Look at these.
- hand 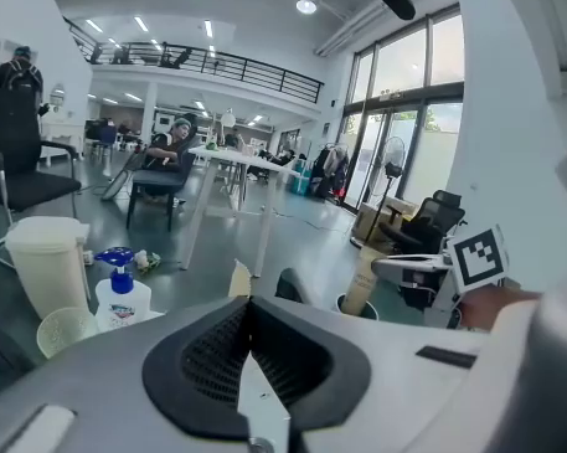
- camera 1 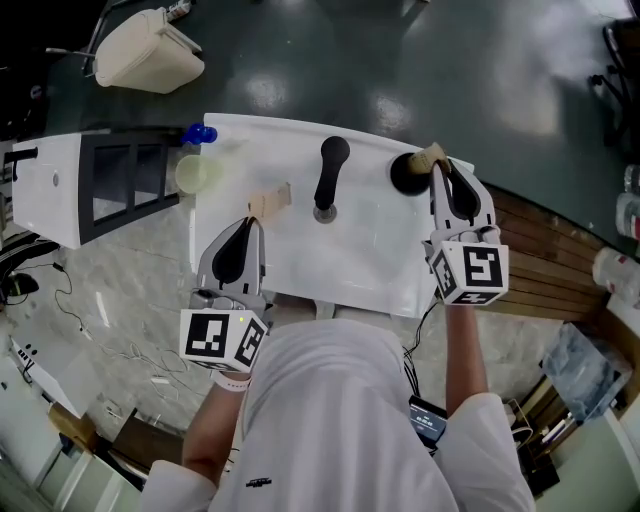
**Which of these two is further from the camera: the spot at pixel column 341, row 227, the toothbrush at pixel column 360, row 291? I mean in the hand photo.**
I think the spot at pixel column 341, row 227.

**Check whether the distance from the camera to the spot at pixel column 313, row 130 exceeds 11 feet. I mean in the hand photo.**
Yes.

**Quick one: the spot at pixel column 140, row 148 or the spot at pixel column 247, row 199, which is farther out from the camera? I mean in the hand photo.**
That would be the spot at pixel column 247, row 199.

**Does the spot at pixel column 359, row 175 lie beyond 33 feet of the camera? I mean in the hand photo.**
No.

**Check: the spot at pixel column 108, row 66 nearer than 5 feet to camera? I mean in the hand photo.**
No.

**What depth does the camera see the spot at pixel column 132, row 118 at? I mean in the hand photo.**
Maybe 14.1 feet.

